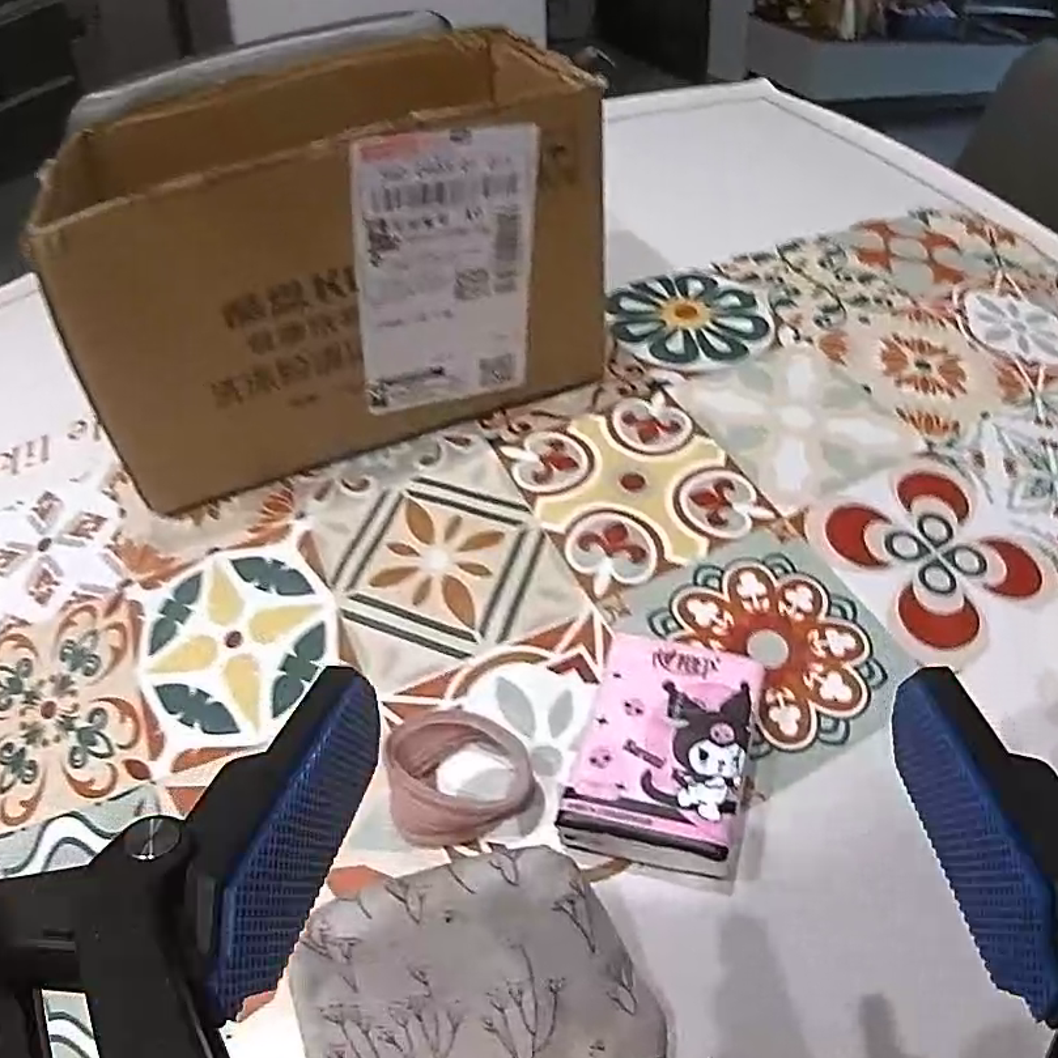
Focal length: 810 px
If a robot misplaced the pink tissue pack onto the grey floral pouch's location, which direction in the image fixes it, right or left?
right
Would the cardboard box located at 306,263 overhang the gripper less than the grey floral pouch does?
no
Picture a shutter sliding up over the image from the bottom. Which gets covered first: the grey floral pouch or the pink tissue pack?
the grey floral pouch
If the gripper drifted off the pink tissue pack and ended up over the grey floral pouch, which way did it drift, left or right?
left
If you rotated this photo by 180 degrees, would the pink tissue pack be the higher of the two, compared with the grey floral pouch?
no
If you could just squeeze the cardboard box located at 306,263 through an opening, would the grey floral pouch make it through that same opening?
yes
